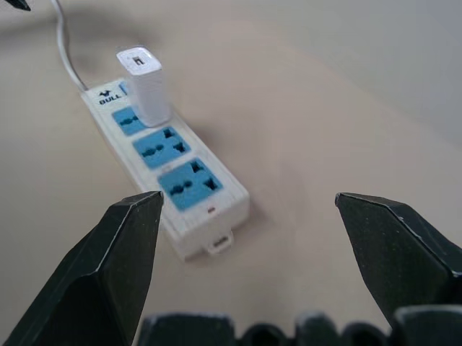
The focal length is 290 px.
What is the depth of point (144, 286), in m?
0.081
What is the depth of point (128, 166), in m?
0.209
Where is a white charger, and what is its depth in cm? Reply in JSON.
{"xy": [146, 86], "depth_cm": 20.5}
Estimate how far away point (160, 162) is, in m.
0.210
